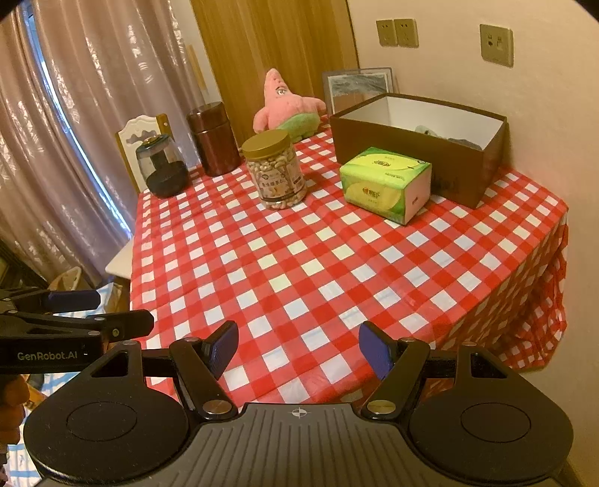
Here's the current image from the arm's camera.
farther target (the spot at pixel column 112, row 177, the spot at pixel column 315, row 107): the spot at pixel column 112, row 177
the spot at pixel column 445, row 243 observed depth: 39.0 cm
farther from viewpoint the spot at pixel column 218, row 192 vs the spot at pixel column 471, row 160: the spot at pixel column 218, row 192
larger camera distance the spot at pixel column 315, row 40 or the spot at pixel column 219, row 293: the spot at pixel column 315, row 40
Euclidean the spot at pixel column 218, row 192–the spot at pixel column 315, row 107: 38.7 cm
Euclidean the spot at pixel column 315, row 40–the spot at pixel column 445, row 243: 77.8 cm
